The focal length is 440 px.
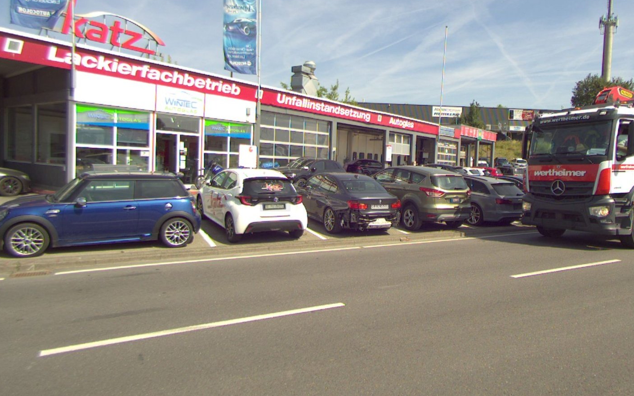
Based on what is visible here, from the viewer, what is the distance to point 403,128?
30887 mm

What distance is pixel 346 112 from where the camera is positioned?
2554cm

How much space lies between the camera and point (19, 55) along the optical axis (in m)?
13.5

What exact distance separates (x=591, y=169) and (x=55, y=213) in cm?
1119

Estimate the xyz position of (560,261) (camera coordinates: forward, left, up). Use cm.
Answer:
(770, -441, -111)

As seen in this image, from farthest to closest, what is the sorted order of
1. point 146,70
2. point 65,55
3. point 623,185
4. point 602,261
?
point 146,70 → point 65,55 → point 623,185 → point 602,261

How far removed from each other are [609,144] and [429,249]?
6.23 m

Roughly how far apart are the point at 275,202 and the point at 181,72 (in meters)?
9.82

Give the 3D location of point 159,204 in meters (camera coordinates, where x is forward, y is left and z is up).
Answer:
(9.14, 3.11, -0.10)

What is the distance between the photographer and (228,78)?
62.4ft

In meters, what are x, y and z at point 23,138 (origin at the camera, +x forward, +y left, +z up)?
(19.75, 12.30, 2.41)

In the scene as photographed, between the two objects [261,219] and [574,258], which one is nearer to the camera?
[574,258]

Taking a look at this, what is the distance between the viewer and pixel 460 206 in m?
11.8

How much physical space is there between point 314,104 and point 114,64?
1027 cm

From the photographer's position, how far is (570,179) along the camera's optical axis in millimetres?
10338

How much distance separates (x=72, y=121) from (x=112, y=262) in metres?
8.84

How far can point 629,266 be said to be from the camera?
710cm

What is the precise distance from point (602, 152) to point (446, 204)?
3.87 meters

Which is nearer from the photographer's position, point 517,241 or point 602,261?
point 602,261

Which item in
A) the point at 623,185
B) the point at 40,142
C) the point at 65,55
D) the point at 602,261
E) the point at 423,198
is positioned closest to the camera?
the point at 602,261

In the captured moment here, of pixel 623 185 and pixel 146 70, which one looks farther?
pixel 146 70

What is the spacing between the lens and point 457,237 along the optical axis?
10.7 meters

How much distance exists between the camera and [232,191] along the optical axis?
9.96 meters
